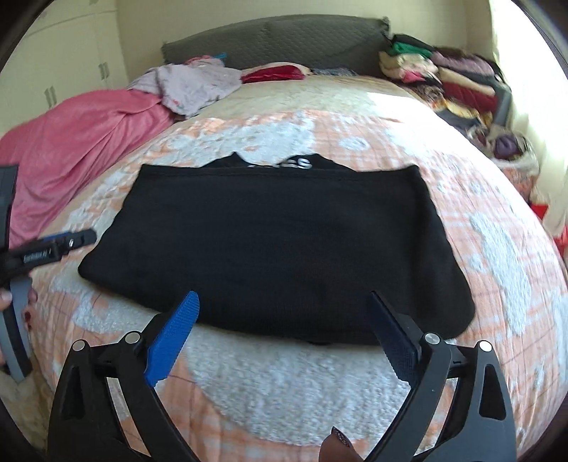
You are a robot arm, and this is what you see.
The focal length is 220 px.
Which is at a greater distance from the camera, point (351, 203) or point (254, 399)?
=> point (351, 203)
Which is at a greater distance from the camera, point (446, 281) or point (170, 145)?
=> point (170, 145)
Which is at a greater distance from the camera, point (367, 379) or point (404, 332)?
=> point (367, 379)
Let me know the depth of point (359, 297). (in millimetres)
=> 161 mm
